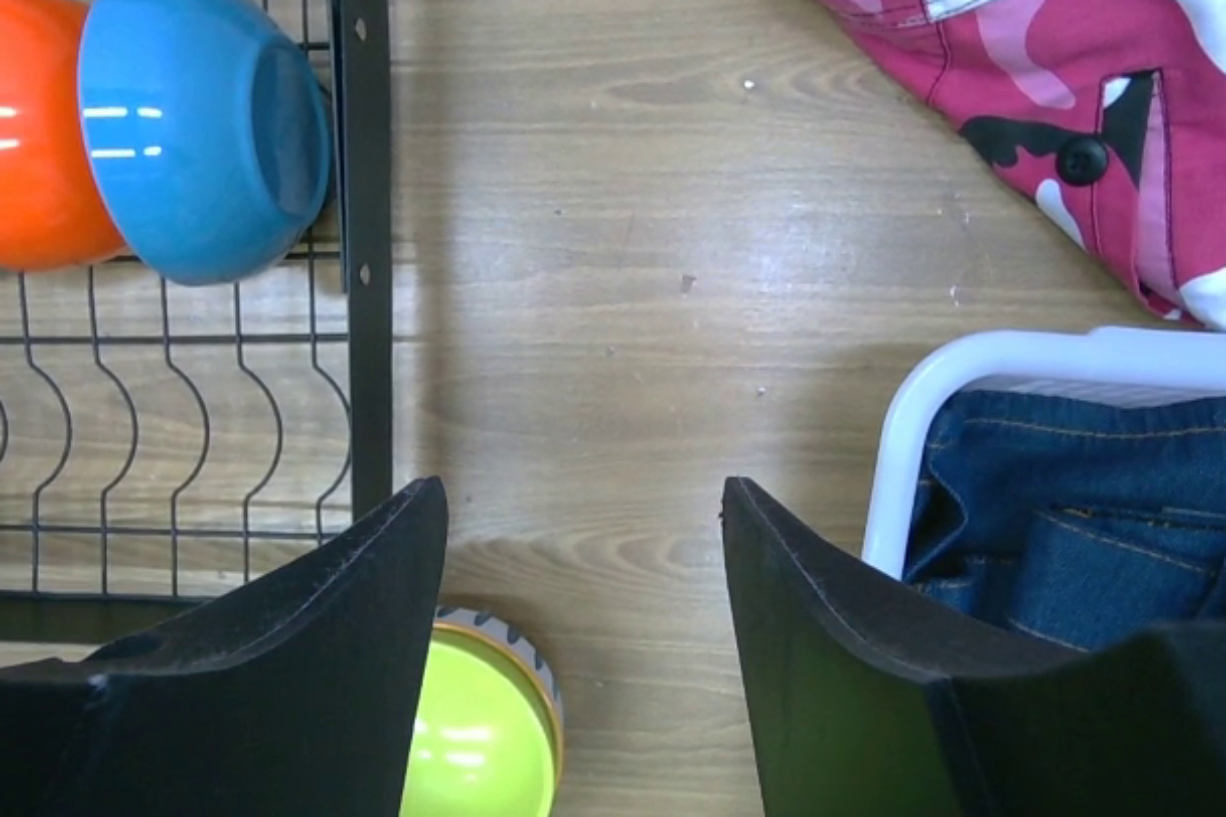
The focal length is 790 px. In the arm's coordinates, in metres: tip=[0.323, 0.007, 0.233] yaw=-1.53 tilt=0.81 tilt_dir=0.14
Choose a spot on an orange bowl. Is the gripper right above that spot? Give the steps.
Orange bowl: pixel (33, 206)
Spot straight below the gripper: (648, 403)
Error right in the picture ≈ -0.214 m
Error up in the picture ≈ 0.080 m
Picture right, in the arm's axes = (cos(yaw), sin(yaw)) = (cos(-1.53), sin(-1.53)) = (0.041, -0.999)
Picture up, in the arm's axes = (-sin(yaw), cos(yaw)) = (0.999, 0.041)
Move = error right · picture right + error up · picture up = -0.214 · (0.041, -0.999) + 0.080 · (0.999, 0.041) = (0.071, 0.217) m
Target = tip + move = (0.323, 0.007) + (0.071, 0.217) = (0.394, 0.224) m
Length of the move = √(0.071² + 0.217²) = 0.228 m
Lined up (within 0.02 m)? 0.228 ≥ 0.02, so no
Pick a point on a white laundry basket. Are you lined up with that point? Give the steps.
White laundry basket: pixel (1112, 367)
Spot straight below the gripper: (648, 403)
Error right in the picture ≈ 0.152 m
Error up in the picture ≈ 0.021 m
Picture right, in the arm's axes = (cos(yaw), sin(yaw)) = (cos(-1.53), sin(-1.53)) = (0.041, -0.999)
Picture up, in the arm's axes = (-sin(yaw), cos(yaw)) = (0.999, 0.041)
Move = error right · picture right + error up · picture up = 0.152 · (0.041, -0.999) + 0.021 · (0.999, 0.041) = (0.027, -0.151) m
Target = tip + move = (0.323, 0.007) + (0.027, -0.151) = (0.350, -0.144) m
Length of the move = √(0.027² + (-0.151)²) = 0.153 m
Lined up (within 0.02 m)? 0.153 ≥ 0.02, so no
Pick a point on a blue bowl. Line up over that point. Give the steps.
Blue bowl: pixel (202, 107)
Spot straight below the gripper: (648, 403)
Error right in the picture ≈ -0.141 m
Error up in the picture ≈ 0.108 m
Picture right, in the arm's axes = (cos(yaw), sin(yaw)) = (cos(-1.53), sin(-1.53)) = (0.041, -0.999)
Picture up, in the arm's axes = (-sin(yaw), cos(yaw)) = (0.999, 0.041)
Move = error right · picture right + error up · picture up = -0.141 · (0.041, -0.999) + 0.108 · (0.999, 0.041) = (0.102, 0.145) m
Target = tip + move = (0.323, 0.007) + (0.102, 0.145) = (0.425, 0.152) m
Length of the move = √(0.102² + 0.145²) = 0.177 m
Lined up already (within 0.02 m)? 0.177 ≥ 0.02, so no
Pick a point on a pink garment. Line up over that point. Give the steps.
Pink garment: pixel (1076, 35)
Spot straight below the gripper: (648, 403)
Error right in the picture ≈ 0.159 m
Error up in the picture ≈ 0.140 m
Picture right, in the arm's axes = (cos(yaw), sin(yaw)) = (cos(-1.53), sin(-1.53)) = (0.041, -0.999)
Picture up, in the arm's axes = (-sin(yaw), cos(yaw)) = (0.999, 0.041)
Move = error right · picture right + error up · picture up = 0.159 · (0.041, -0.999) + 0.140 · (0.999, 0.041) = (0.146, -0.153) m
Target = tip + move = (0.323, 0.007) + (0.146, -0.153) = (0.469, -0.146) m
Length of the move = √(0.146² + (-0.153)²) = 0.211 m
Lined up already (within 0.02 m)? 0.211 ≥ 0.02, so no
